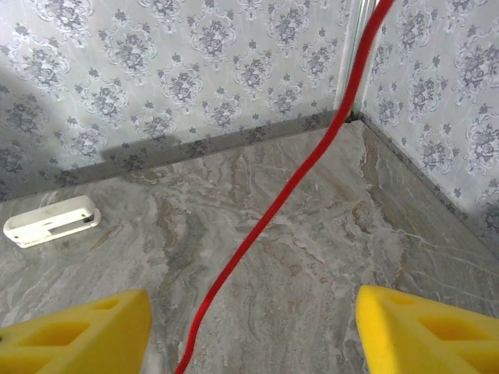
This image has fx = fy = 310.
**Question:** lateral delta fingertips to the small white block
(in millimetres)
**Answer:** left by 252mm

**Question:** how far ahead of the gripper tips is the small white block along its axis
(in millimetres)
**Answer:** about 259mm

